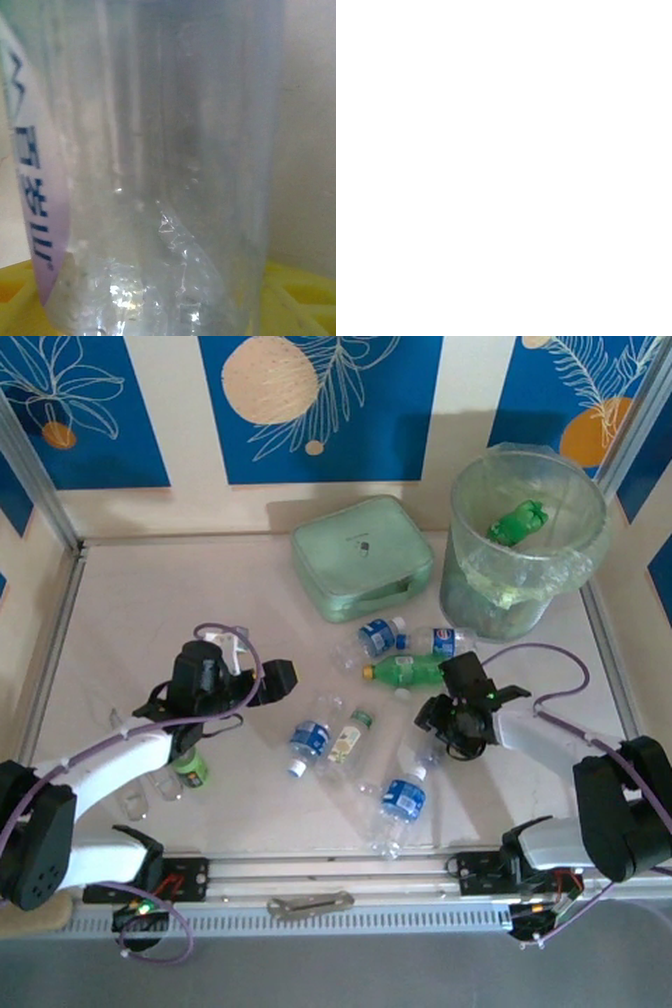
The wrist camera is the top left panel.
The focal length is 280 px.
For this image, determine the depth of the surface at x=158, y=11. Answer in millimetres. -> 79 mm.
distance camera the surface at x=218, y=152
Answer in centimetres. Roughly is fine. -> 8 cm.
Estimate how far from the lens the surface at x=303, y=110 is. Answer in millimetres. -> 79 mm.
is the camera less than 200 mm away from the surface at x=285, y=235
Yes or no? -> Yes.
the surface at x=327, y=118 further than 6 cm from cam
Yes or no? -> Yes.
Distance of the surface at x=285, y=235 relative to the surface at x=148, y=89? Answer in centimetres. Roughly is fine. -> 6 cm.
